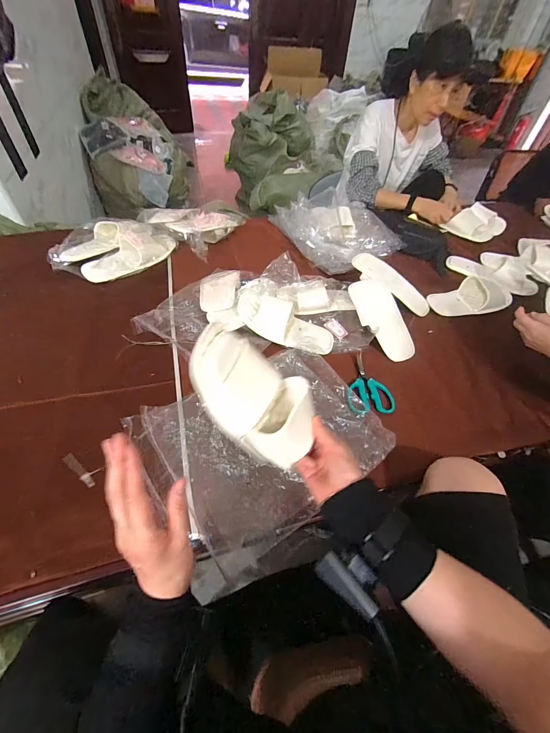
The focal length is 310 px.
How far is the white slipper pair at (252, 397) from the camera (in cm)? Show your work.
Edge pixels: (189, 358), (313, 444)
Physical size across the view ~ 19.1 cm
Size in the image = sqrt((313 - 189)**2 + (444 - 358)**2) = 151 px
Distance from the camera = focal length * physical size / size in the image = 310 * 19.1 / 151 = 39.2 cm
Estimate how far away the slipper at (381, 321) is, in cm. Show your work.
Edge pixels: (365, 279), (401, 362)
Physical size across the view ~ 22.2 cm
Size in the image = sqrt((401 - 365)**2 + (362 - 279)**2) = 90 px
Distance from the camera = focal length * physical size / size in the image = 310 * 22.2 / 90 = 76.5 cm
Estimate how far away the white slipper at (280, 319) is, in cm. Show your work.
Edge pixels: (237, 306), (334, 341)
Physical size across the view ~ 24.1 cm
Size in the image = sqrt((334 - 237)**2 + (341 - 306)**2) = 103 px
Distance from the camera = focal length * physical size / size in the image = 310 * 24.1 / 103 = 72.5 cm
